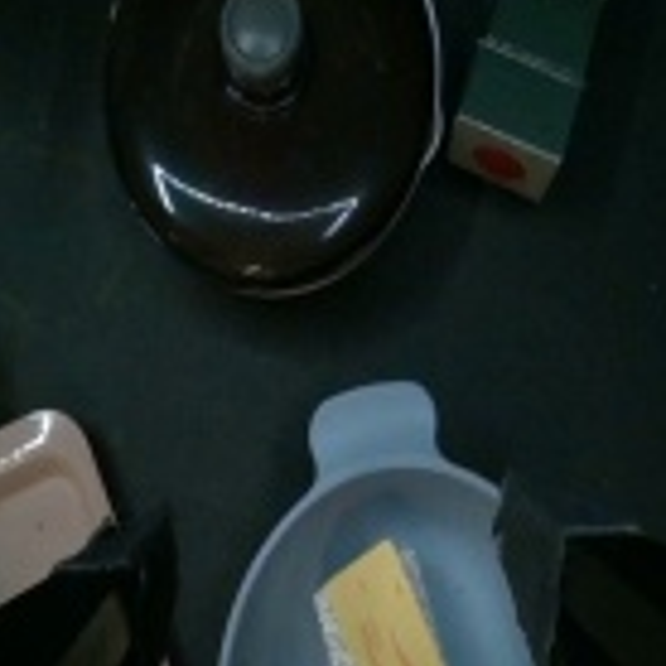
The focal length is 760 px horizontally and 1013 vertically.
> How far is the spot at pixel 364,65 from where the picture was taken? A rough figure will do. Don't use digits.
twenty-six centimetres
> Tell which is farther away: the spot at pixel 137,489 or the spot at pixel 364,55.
the spot at pixel 137,489
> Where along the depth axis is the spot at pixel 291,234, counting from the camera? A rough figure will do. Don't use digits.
twenty-six centimetres
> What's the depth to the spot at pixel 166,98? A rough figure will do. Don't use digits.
twenty-six centimetres
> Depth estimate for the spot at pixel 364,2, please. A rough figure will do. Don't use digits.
twenty-six centimetres
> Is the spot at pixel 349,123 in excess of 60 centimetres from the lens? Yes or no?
no
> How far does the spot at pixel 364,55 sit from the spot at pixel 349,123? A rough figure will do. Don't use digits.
two centimetres
